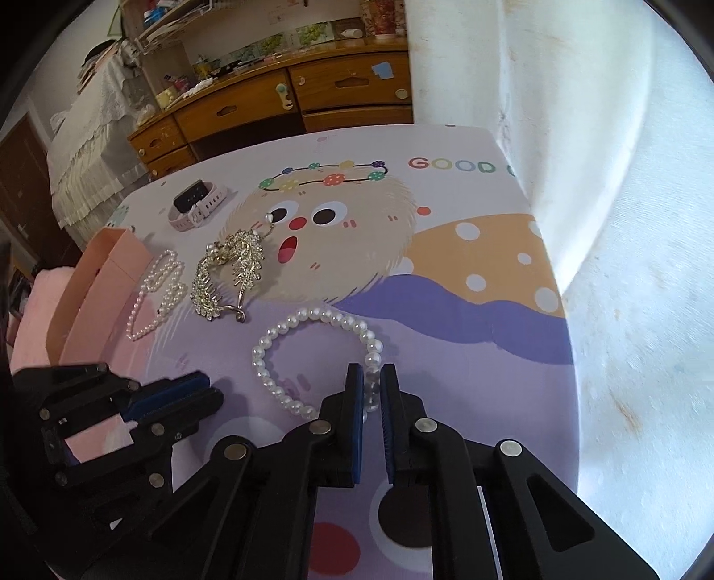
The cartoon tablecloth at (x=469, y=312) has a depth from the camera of 15.3 centimeters.
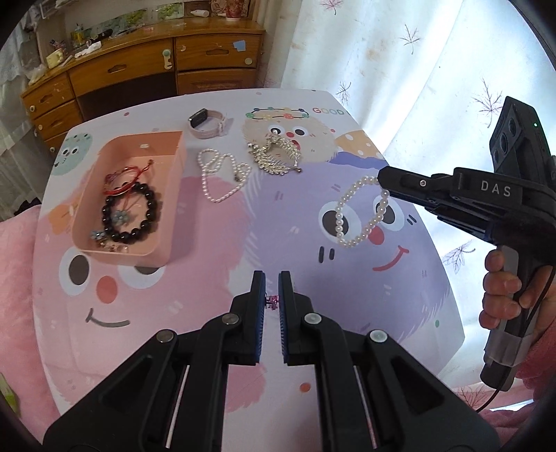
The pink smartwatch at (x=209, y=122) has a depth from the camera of 34.6 centimeters.
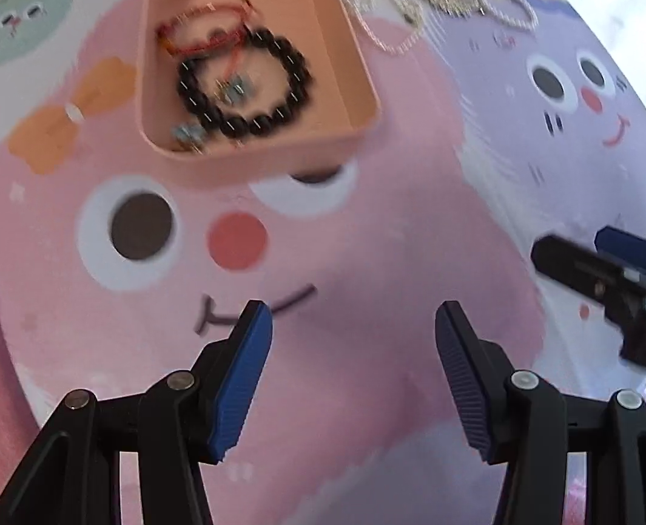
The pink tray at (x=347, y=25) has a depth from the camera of 19.7 centimeters.
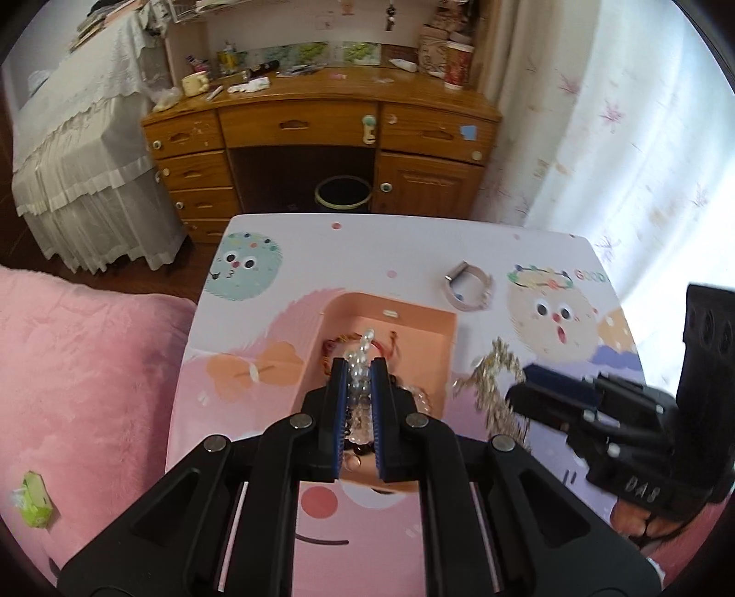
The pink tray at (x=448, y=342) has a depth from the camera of 27.7 centimeters.
